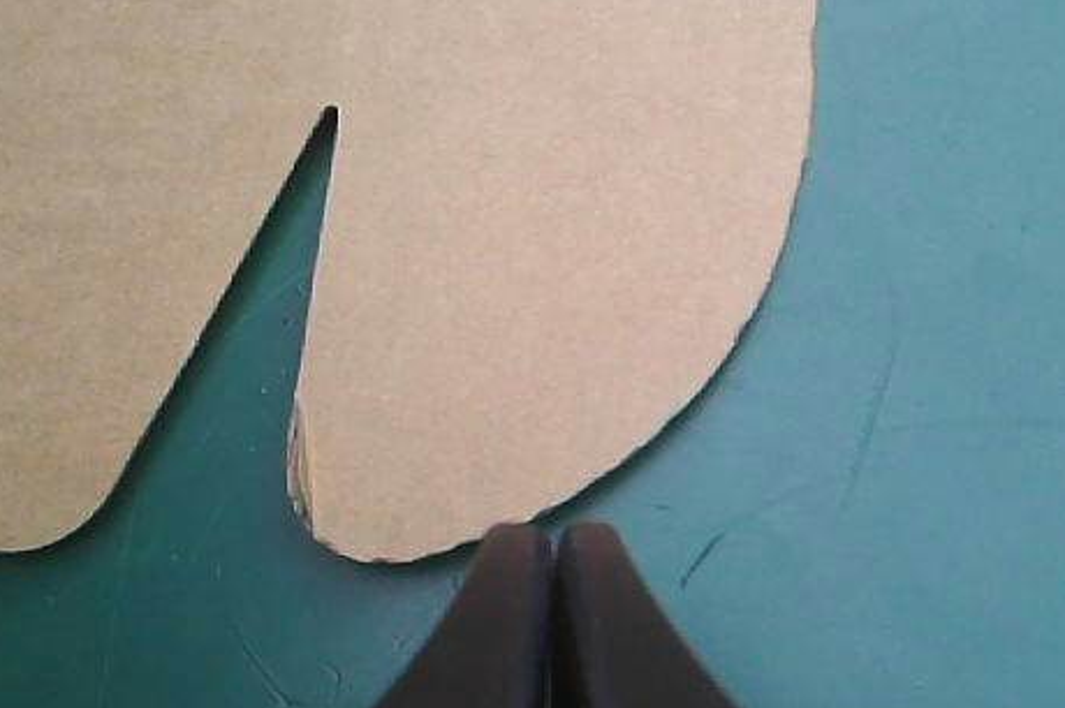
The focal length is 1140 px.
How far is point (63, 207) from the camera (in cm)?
23.4
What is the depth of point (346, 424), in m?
0.21
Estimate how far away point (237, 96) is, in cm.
24.0
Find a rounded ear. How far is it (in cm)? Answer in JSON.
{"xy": [563, 264], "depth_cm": 22.1}
